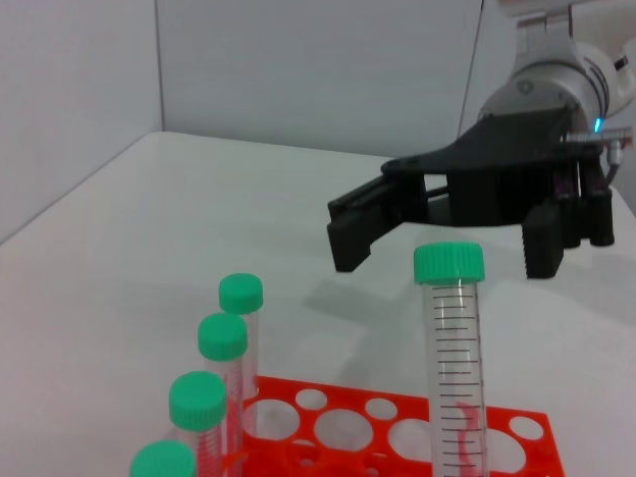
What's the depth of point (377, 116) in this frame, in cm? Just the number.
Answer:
75.7
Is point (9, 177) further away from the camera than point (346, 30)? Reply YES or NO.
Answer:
NO.
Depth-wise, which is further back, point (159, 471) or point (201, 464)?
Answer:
point (201, 464)
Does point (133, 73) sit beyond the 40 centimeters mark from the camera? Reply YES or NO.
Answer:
YES.
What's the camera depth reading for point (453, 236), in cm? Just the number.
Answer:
60.4
